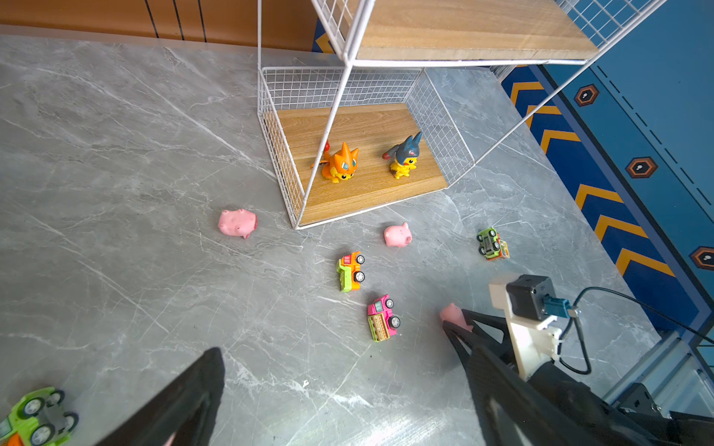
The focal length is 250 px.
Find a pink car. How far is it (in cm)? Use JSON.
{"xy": [385, 322], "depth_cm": 31.7}
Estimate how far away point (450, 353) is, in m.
0.356
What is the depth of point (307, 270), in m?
0.337
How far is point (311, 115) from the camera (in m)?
0.427
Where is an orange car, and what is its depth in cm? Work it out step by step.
Position in the image: (348, 265)
Endpoints: (348, 255), (356, 289)
Apparent size = sqrt((356 - 348)^2 + (289 - 255)^2) = 35 px
Actual size ≈ 4.3 cm
Distance from the camera = focal length * actual size / apparent size = 250 * 4.3 / 35 = 30.7 cm
